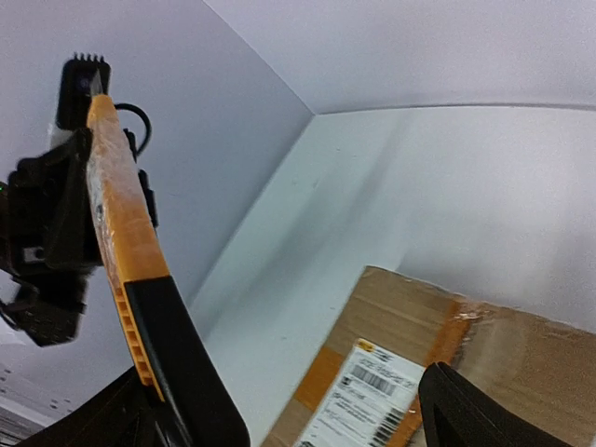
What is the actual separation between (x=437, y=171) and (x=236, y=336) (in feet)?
1.35

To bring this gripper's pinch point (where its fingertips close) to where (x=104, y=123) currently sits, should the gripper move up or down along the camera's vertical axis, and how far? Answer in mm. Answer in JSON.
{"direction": "up", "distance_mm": 95}

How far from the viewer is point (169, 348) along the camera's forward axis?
0.234ft

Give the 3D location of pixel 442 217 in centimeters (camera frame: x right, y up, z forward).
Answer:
(19.1, 0.8, 37.3)

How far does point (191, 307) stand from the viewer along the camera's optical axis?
663mm

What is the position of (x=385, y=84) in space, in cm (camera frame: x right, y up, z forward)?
(17.3, 25.9, 53.8)

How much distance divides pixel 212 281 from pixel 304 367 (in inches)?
13.07

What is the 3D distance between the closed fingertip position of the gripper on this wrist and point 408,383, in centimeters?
18.2

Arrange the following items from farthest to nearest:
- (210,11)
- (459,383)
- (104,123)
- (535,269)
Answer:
1. (210,11)
2. (535,269)
3. (104,123)
4. (459,383)

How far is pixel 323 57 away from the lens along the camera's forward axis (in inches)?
21.98

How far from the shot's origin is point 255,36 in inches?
23.46

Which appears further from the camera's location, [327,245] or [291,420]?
[327,245]

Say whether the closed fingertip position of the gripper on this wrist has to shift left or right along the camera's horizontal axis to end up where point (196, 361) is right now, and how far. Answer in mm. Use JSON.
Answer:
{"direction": "left", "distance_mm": 23}

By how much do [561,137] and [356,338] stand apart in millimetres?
355

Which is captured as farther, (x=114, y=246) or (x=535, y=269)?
(x=535, y=269)

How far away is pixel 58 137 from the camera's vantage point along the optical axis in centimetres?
17.4

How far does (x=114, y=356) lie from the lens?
22.86 inches

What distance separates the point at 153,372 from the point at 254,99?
0.69 meters

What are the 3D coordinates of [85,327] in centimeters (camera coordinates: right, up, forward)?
(-42.0, -21.0, 53.8)

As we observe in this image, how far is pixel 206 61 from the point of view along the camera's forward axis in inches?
23.58

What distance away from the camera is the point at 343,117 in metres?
0.66

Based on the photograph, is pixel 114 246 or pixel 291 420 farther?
pixel 291 420

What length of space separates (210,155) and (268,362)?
0.43m

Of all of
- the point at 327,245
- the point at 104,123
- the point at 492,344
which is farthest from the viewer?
the point at 327,245

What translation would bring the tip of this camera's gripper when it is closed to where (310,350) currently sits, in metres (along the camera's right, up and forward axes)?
(0.026, -0.115, 0.308)

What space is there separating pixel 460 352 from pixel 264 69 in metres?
0.68

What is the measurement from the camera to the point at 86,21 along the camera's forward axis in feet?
1.43
